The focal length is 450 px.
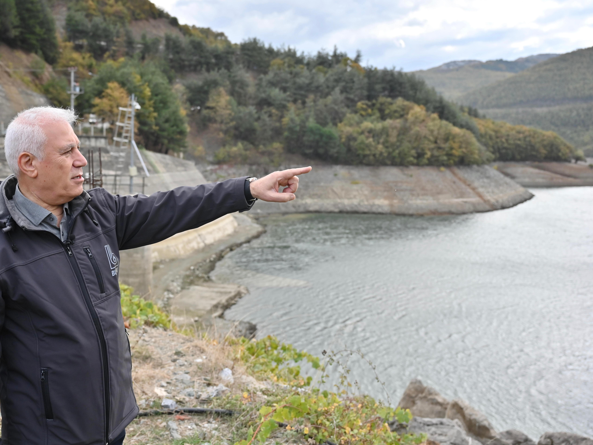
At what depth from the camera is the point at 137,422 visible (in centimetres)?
405

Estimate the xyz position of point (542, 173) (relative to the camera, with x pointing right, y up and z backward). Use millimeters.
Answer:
(33628, 6698, -60955)

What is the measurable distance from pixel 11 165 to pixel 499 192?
46.1 meters

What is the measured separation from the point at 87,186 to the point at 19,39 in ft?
99.9

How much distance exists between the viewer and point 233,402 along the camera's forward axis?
4.41 meters

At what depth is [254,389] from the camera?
4.87 m

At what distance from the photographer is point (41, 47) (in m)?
42.1

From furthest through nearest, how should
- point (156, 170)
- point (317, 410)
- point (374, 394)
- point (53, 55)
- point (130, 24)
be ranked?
point (130, 24) → point (53, 55) → point (156, 170) → point (374, 394) → point (317, 410)

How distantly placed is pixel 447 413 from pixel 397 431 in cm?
252

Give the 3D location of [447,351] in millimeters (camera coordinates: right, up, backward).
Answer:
(4212, -3592, -12413)

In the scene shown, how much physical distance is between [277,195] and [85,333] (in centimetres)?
116

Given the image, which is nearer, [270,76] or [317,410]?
[317,410]

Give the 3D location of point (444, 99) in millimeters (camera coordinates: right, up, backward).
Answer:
(17893, 14882, -54055)

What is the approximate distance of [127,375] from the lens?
2.24 m

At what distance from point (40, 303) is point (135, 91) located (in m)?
33.2

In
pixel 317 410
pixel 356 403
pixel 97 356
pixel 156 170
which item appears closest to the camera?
pixel 97 356

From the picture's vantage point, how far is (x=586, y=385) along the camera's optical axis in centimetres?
1091

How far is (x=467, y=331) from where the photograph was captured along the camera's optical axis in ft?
45.4

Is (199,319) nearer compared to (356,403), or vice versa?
(356,403)

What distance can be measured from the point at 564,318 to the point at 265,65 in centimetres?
5649

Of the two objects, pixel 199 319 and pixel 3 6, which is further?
pixel 3 6

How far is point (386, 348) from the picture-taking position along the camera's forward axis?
12.5 meters

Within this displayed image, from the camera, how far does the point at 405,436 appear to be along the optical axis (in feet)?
16.3
